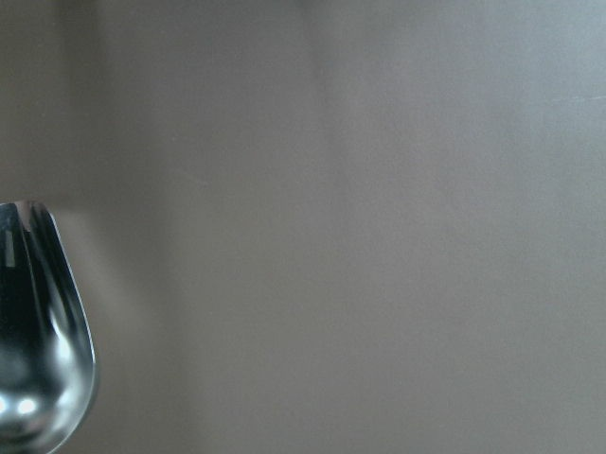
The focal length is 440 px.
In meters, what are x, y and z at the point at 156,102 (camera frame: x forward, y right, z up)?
(0.271, -0.091, 0.076)

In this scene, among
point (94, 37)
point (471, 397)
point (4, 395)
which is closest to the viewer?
point (4, 395)

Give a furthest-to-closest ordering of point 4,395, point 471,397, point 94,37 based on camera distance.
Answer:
1. point 471,397
2. point 94,37
3. point 4,395

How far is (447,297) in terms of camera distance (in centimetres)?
29.0

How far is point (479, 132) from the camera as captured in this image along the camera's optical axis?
0.942 ft

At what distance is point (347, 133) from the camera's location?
28.1 cm

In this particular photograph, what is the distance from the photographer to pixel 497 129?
28.8cm

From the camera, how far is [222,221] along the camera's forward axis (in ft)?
0.907

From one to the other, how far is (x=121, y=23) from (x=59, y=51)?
41mm

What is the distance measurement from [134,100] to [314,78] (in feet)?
0.369

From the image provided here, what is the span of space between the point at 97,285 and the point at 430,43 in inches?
10.28

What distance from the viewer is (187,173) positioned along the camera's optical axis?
0.274 m

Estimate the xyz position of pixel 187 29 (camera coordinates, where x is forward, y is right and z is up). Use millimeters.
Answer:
(271, -72, 121)

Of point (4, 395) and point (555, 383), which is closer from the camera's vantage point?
point (4, 395)

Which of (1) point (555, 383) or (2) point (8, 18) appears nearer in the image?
(2) point (8, 18)

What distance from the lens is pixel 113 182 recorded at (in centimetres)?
27.0

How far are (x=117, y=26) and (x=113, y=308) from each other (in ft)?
0.573

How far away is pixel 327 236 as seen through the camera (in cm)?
28.2

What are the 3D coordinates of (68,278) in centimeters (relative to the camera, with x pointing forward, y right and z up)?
(24.6, -13.2, -3.0)

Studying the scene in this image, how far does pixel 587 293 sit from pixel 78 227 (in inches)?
13.26

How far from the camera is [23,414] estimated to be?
24.7cm

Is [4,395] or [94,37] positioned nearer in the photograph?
[4,395]

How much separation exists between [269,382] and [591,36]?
12.33 inches
